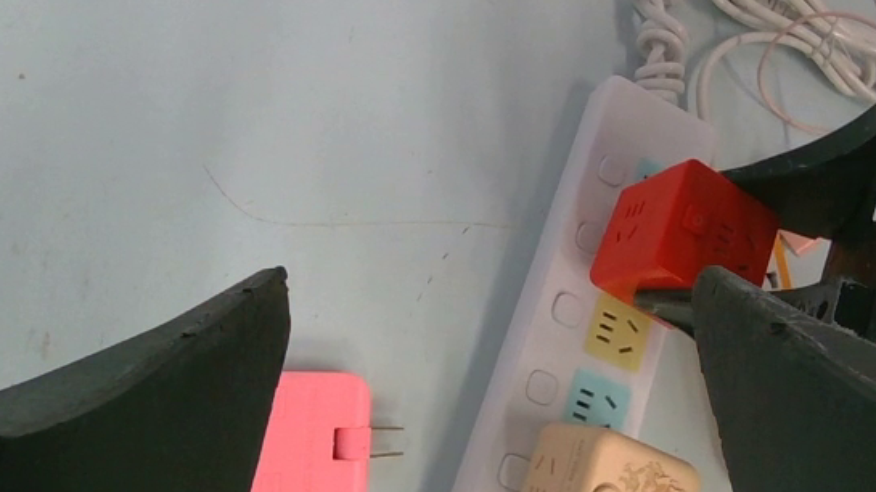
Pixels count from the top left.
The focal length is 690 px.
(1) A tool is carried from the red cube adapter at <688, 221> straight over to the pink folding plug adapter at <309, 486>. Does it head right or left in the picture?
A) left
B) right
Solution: A
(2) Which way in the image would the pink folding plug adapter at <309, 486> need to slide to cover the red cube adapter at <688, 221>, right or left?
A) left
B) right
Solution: B
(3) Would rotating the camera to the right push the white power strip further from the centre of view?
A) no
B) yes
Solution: A
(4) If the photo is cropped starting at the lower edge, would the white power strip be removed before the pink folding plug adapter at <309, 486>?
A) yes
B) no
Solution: B
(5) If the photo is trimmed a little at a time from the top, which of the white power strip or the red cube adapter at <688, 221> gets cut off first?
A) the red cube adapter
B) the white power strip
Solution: A
